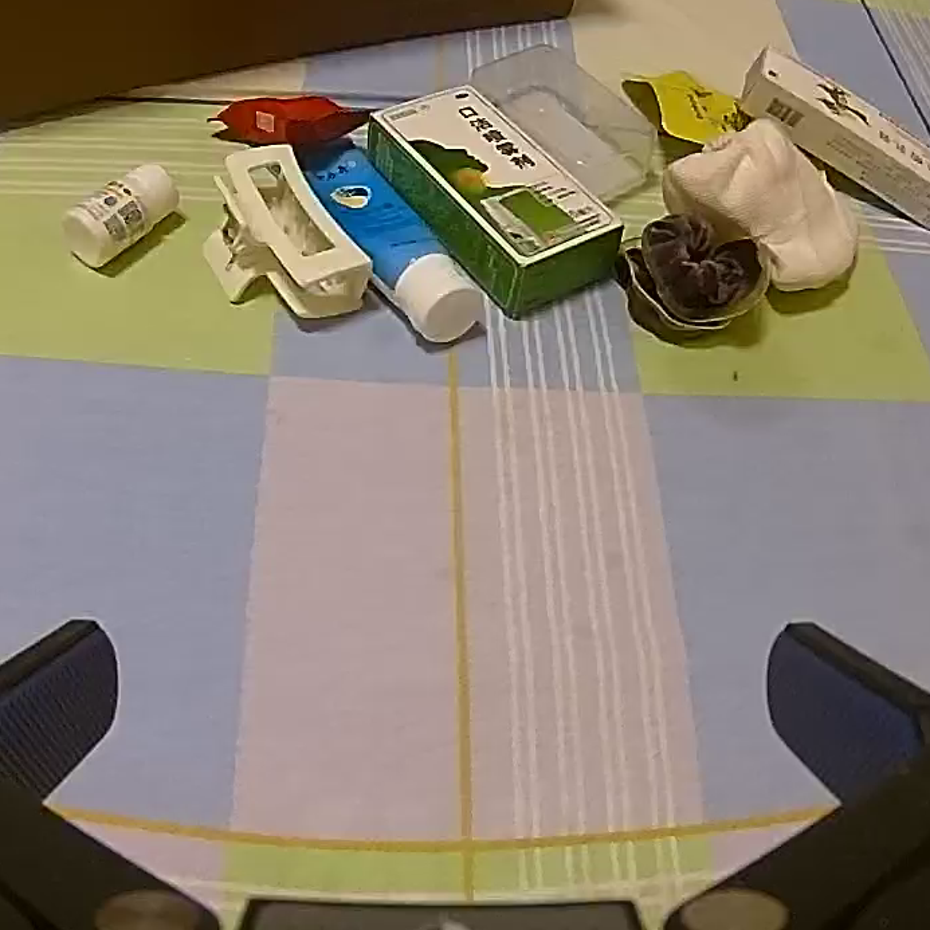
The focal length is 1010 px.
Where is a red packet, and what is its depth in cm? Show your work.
Position in the image: (287, 122)
Opposite edges: (216, 121), (364, 121)
Span in the image = 364 - 216 = 148 px
True span ≈ 7.3 cm
Depth = focal length · true span / span in the image = 1010 · 7.3 / 148 = 49.8 cm
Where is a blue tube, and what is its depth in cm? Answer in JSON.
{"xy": [395, 250], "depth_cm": 42.3}
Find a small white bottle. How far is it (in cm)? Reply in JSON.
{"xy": [120, 216], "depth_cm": 41.3}
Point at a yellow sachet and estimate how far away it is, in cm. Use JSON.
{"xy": [685, 102], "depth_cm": 51.6}
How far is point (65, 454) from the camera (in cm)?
36.8
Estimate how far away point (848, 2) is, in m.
0.66
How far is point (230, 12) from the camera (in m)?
0.49
